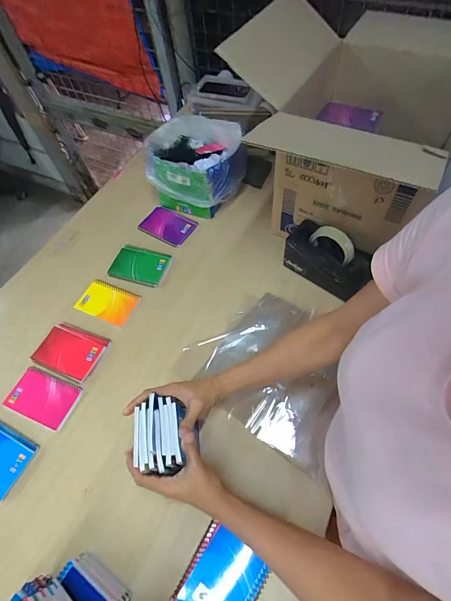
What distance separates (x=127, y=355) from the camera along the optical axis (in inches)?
25.65

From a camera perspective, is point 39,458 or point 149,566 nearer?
point 149,566

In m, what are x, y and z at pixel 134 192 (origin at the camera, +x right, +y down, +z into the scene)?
(-0.257, -0.306, 0.909)

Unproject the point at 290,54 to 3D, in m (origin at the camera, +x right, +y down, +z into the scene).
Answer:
(0.175, -0.663, 0.863)

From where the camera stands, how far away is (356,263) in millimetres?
664

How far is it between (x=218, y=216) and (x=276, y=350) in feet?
1.596

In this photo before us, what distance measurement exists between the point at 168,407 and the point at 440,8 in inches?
45.62

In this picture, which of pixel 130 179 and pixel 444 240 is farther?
pixel 130 179

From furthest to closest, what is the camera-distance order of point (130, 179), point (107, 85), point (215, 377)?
point (107, 85), point (130, 179), point (215, 377)

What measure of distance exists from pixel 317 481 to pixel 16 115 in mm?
2535

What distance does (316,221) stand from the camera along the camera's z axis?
0.699 metres

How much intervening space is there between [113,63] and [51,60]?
41.9cm

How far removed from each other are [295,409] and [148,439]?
0.263 metres

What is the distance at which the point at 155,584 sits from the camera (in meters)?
0.445

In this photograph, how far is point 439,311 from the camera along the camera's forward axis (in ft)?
0.748

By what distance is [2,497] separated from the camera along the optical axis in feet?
1.741

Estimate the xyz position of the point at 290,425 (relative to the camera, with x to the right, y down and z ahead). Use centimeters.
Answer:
(11.4, 22.1, 55.3)

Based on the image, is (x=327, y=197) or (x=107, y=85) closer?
(x=327, y=197)

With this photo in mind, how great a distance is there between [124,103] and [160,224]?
1.039 m

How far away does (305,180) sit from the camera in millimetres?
631

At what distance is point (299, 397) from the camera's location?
1.894 feet

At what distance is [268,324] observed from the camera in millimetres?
657

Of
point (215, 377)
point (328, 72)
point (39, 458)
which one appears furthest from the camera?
point (328, 72)
